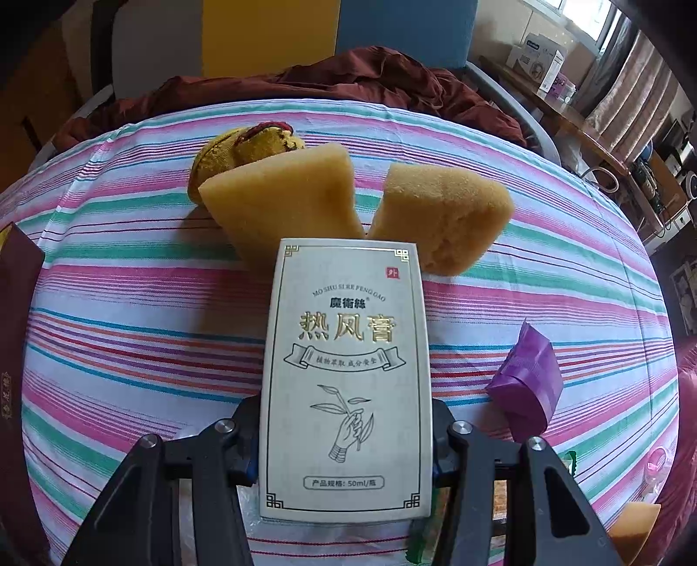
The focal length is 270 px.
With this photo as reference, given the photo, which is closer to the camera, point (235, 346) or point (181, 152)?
point (235, 346)

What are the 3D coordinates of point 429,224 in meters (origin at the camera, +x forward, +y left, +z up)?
(0.109, -0.038, 0.035)

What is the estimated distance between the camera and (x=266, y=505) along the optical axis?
2.39 inches

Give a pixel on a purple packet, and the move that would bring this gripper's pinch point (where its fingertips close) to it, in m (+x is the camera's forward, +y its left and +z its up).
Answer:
[527,383], offset (-0.031, -0.084, 0.000)

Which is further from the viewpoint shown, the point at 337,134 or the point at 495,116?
the point at 495,116

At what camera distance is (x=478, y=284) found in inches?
6.19

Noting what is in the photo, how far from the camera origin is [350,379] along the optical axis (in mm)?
77

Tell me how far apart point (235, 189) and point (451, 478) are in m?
0.131

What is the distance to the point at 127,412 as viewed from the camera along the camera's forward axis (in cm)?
10.0

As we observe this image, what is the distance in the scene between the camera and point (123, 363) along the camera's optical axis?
11.0 cm

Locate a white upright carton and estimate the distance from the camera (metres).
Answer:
(346, 379), 0.077 metres

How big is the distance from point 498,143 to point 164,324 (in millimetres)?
376

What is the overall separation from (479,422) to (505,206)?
11.0cm

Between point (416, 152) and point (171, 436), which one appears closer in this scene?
point (171, 436)

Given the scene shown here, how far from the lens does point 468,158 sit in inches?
8.42

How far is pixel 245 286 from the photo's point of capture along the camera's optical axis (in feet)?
0.451

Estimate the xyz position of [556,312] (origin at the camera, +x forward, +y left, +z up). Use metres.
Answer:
(0.157, -0.163, -0.006)

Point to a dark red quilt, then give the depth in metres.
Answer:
(348, 78), 0.288 metres

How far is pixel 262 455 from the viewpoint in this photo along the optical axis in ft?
0.219

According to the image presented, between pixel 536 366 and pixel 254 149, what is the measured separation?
18.0 cm
